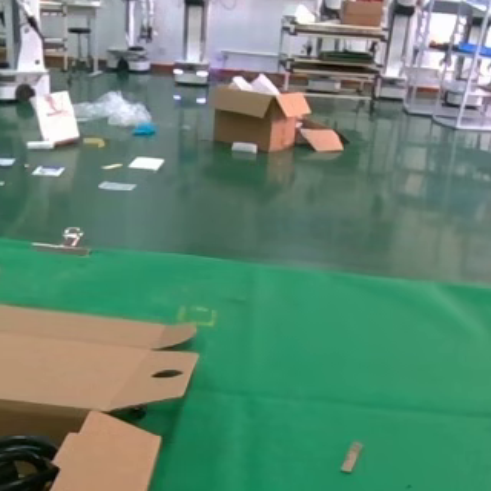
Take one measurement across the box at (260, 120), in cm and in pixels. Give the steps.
True size ≈ 56.1 cm
Edges: (215, 116), (296, 124)
Size in the image = √((296 − 215)² + (124 − 116)²) = 81 px
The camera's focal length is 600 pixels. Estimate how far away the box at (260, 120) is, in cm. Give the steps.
Depth = focal length × true size ÷ size in the image = 600 × 56.1 ÷ 81 = 415.6 cm
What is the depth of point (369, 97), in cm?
556.1
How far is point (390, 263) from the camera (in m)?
2.673
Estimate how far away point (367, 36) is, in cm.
522.3
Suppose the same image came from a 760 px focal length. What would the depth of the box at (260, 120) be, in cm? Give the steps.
Depth = focal length × true size ÷ size in the image = 760 × 56.1 ÷ 81 = 526.4 cm
